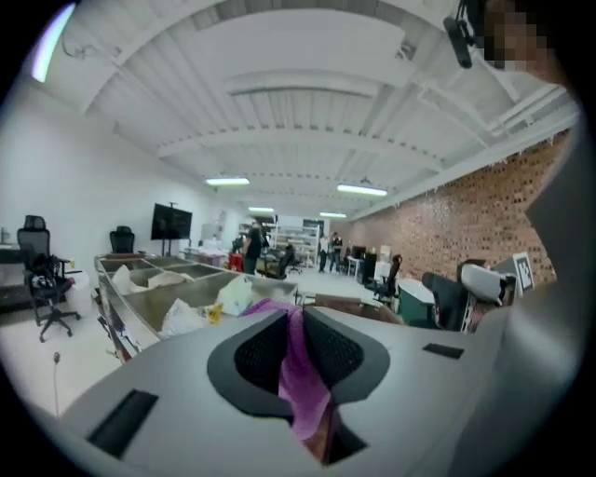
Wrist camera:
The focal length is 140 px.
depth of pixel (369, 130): 1.69 metres
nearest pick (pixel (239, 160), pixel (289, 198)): pixel (239, 160)
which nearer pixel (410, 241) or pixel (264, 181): pixel (410, 241)
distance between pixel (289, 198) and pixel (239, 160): 2.40 metres
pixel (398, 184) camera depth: 3.26 metres
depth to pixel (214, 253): 3.22 metres
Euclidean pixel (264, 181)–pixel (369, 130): 3.33 metres
